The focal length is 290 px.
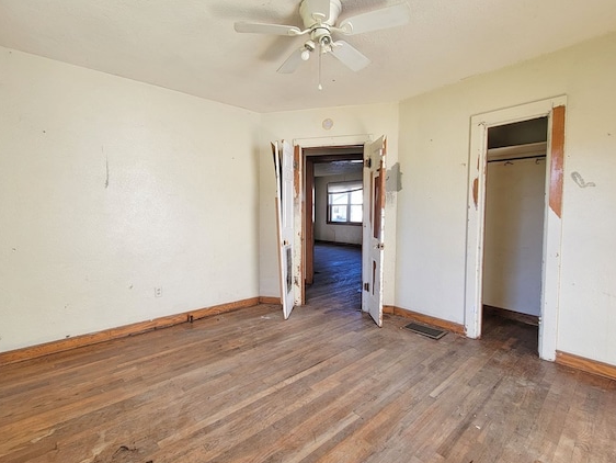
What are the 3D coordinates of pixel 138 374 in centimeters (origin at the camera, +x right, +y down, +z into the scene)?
(-135, 113, 228)

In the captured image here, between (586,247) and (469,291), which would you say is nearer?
(586,247)

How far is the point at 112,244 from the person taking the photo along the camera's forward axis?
2821 mm

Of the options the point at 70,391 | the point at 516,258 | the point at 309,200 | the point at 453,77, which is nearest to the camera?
the point at 70,391

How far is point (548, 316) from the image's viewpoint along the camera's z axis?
2.63 meters

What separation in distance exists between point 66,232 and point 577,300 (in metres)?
4.43

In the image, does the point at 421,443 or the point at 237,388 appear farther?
the point at 237,388

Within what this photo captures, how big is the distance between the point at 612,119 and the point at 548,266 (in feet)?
3.93

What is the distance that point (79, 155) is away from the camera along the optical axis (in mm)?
2596

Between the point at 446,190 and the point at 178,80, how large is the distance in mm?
3030

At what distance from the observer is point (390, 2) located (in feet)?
6.07

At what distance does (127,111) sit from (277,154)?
5.22 feet

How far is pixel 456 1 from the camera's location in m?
1.86

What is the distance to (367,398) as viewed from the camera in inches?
81.2

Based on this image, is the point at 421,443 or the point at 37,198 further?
the point at 37,198

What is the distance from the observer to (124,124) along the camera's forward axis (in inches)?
112

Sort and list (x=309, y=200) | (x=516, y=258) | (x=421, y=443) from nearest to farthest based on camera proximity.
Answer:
(x=421, y=443), (x=516, y=258), (x=309, y=200)

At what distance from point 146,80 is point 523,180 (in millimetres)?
4250

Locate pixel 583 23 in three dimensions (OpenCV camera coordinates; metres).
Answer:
(1.92, -1.46, 2.14)

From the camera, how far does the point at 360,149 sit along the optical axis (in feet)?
15.1

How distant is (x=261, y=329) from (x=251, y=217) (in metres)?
1.49

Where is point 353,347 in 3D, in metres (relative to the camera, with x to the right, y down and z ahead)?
(0.42, 1.09, 2.83)

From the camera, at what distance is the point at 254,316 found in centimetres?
357
